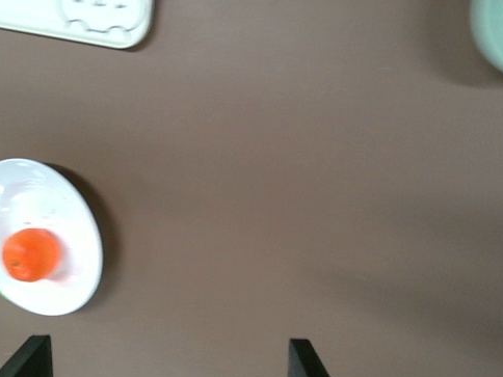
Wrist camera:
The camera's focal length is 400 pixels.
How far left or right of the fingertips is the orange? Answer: 20.3 centimetres left.
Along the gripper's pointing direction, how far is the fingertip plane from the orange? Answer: Roughly 35.5 centimetres.
